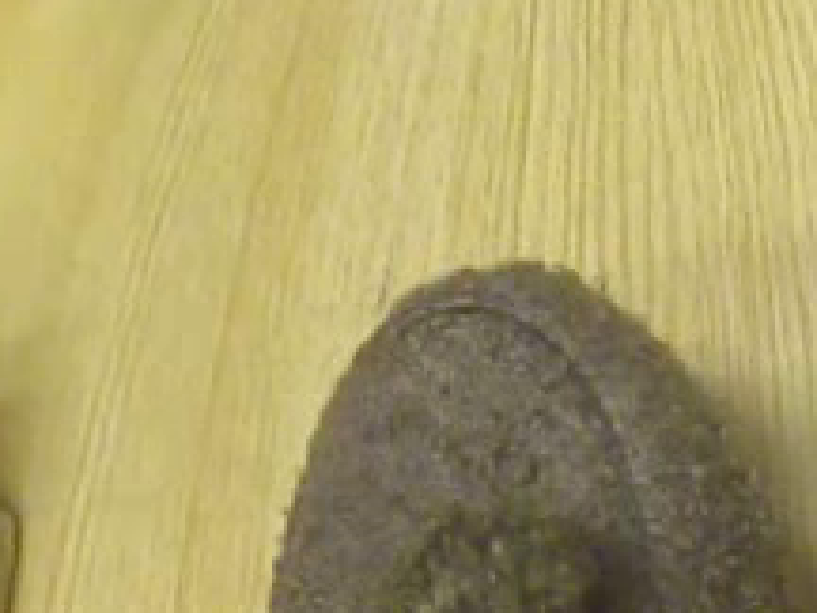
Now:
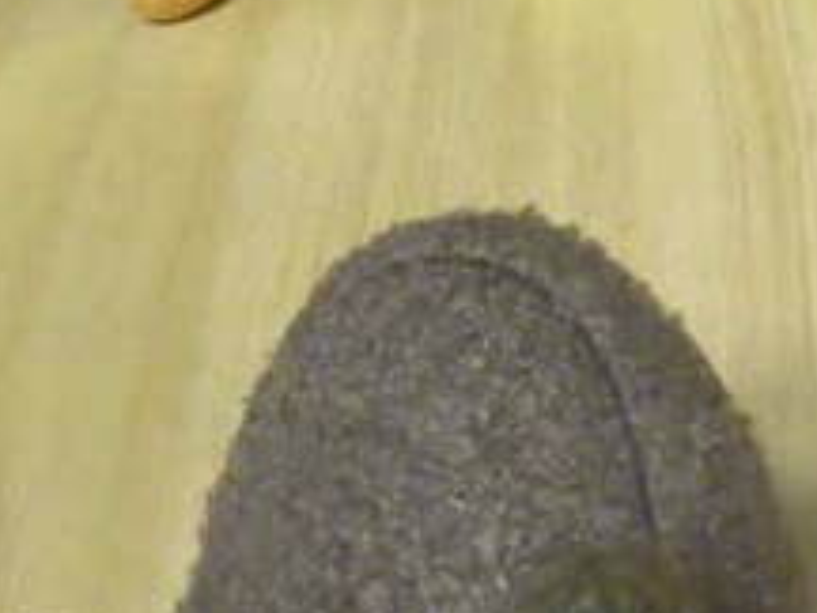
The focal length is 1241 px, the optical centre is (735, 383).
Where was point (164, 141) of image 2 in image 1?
out of view
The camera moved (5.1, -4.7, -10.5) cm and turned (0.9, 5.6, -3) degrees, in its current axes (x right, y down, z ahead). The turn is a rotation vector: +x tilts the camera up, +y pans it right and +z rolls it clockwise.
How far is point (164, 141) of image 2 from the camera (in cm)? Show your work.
Match in image 1: out of view, so can't triangulate
Depth ≈ 46.9 cm
